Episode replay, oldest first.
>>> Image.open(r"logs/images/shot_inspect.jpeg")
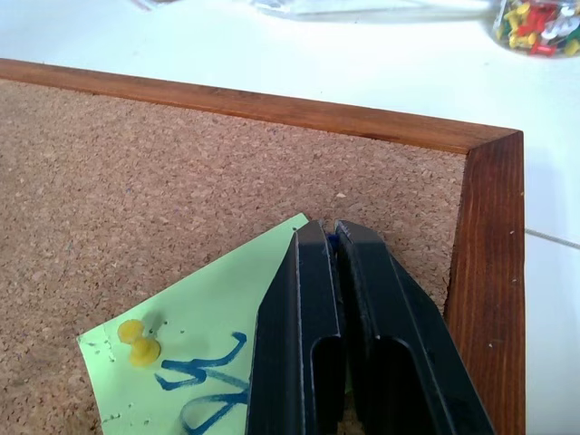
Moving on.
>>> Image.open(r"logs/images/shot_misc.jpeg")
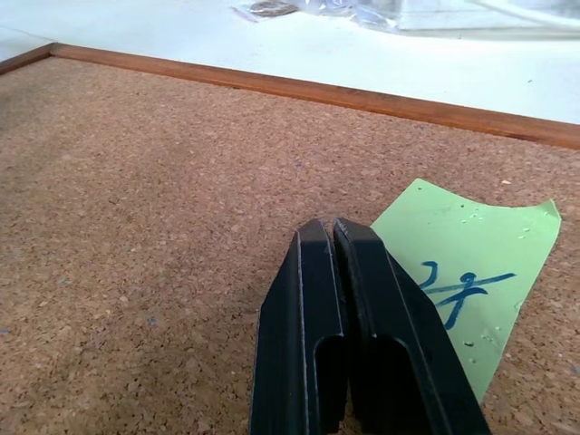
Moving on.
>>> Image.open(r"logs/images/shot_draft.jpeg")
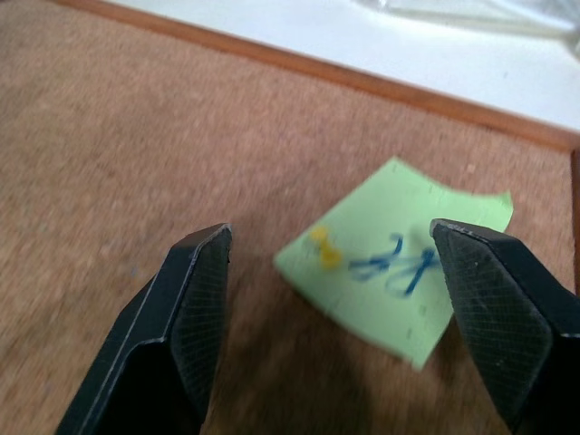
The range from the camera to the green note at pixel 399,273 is 11 centimetres.
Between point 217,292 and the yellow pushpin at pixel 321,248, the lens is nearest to point 217,292.
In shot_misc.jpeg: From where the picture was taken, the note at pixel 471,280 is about 10 centimetres away.
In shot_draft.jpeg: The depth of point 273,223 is 12 centimetres.
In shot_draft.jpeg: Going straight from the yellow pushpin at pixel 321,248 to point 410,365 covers 4 centimetres.
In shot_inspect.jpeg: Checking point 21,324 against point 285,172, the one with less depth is point 21,324.
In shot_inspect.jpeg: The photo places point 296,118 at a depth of 16 centimetres.
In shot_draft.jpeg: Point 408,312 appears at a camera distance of 10 centimetres.
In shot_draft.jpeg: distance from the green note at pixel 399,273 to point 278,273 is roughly 4 centimetres
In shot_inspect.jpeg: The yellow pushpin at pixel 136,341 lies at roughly 9 centimetres from the camera.
